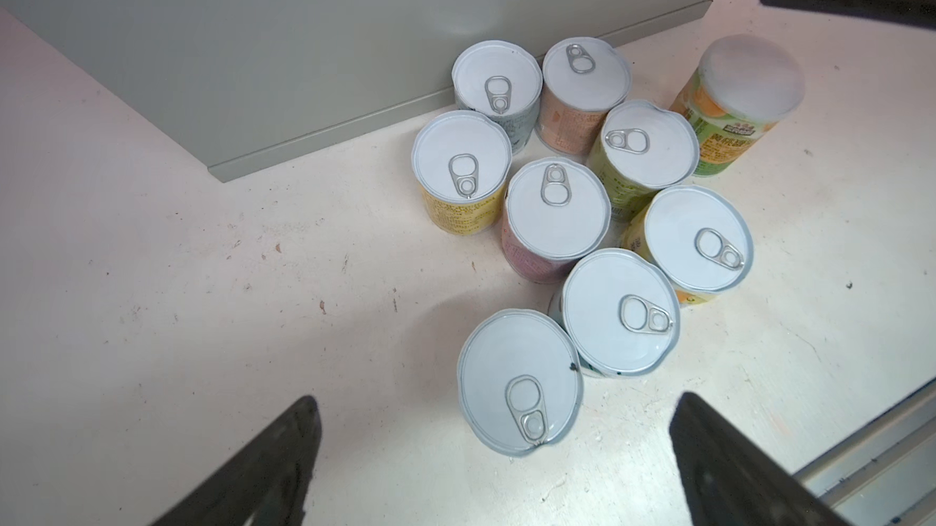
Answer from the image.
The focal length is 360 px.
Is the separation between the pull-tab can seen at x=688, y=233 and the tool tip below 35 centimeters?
Yes
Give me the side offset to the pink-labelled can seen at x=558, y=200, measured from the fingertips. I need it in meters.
Should be 0.050 meters to the right.
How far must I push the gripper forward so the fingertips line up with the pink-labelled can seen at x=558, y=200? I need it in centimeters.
Something like 17.0 centimeters.
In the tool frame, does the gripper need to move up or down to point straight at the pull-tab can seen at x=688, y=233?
Move down.
